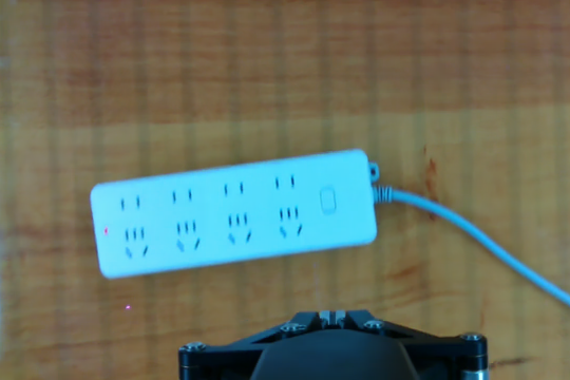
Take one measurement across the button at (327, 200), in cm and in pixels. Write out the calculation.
Physical span ≈ 2.2 cm
Edges: (327, 186), (327, 213)
Span in pixels = 213 − 186 = 27 px
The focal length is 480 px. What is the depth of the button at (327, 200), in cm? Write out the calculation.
Distance = focal length × physical span / span in pixels = 480 × 2.2 / 27 = 39.1 cm
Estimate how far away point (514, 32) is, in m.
0.411
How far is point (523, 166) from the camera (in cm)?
41.3
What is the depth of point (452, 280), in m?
0.414
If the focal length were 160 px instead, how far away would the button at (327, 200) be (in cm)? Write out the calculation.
Distance = focal length × physical span / span in pixels = 160 × 2.2 / 27 = 13.0 cm
